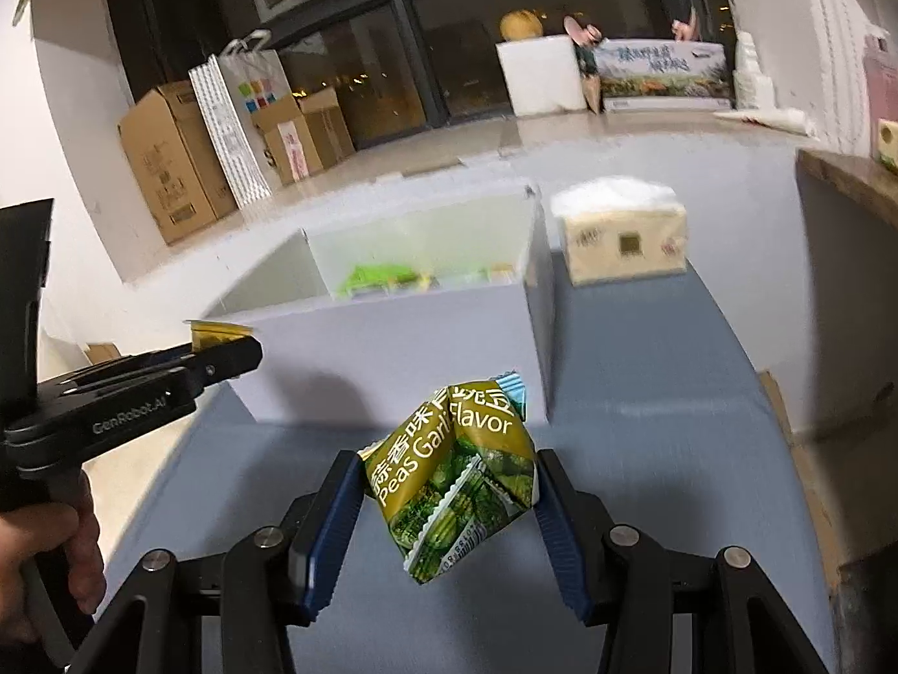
1. Measured from the camera, what are the coordinates of the green packet along x right, y down, z forward? Please use centimetres.
(0.4, 3.1, 10.6)
